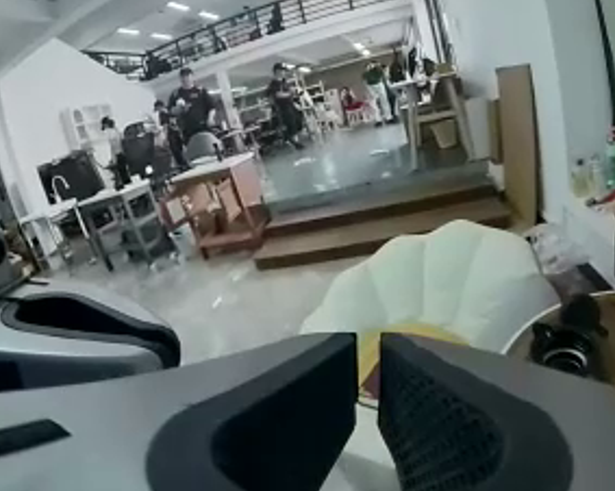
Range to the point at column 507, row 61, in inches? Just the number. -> 59.3
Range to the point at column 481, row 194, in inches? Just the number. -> 82.5
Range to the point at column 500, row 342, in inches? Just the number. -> 33.1
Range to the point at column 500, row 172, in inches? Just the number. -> 80.8
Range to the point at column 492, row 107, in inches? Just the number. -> 77.0
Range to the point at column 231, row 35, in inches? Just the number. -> 162.6
